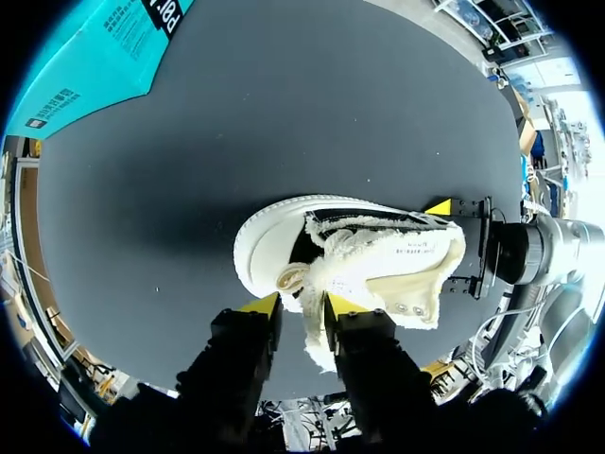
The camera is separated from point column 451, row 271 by one hundred ninety-four millimetres.
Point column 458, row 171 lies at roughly two hundred thirty-one millimetres from the camera.
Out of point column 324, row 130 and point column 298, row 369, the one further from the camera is point column 298, row 369.
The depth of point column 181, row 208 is one hundred seventy-five millimetres.
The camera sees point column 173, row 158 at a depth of one hundred sixty-five millimetres.
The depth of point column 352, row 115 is one hundred ninety-one millimetres.
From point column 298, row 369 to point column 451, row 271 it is two hundred forty-five millimetres.
